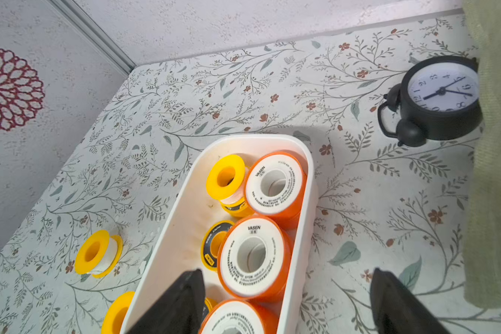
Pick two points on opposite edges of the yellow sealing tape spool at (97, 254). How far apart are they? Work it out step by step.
True size: about 6.1 cm
Opposite edges: (80, 247), (117, 262)
Apparent size = sqrt((117 - 80)^2 + (262 - 247)^2) = 40 px
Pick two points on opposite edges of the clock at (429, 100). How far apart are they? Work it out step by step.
True size: about 9.1 cm
Opposite edges: (421, 61), (437, 139)
Apparent size = sqrt((437 - 421)^2 + (139 - 61)^2) = 80 px
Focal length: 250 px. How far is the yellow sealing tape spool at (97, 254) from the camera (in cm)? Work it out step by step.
Distance from the camera = focal length * true size / apparent size = 250 * 6.1 / 40 = 38.1 cm
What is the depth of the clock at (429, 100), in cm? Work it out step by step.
Distance from the camera = focal length * true size / apparent size = 250 * 9.1 / 80 = 28.4 cm
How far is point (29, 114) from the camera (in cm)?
58.4
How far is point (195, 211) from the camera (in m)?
0.316
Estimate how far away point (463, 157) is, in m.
0.269
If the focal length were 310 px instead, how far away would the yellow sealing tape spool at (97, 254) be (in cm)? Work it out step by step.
Distance from the camera = focal length * true size / apparent size = 310 * 6.1 / 40 = 47.3 cm
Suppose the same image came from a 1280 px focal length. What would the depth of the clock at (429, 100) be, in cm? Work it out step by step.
Distance from the camera = focal length * true size / apparent size = 1280 * 9.1 / 80 = 145.6 cm
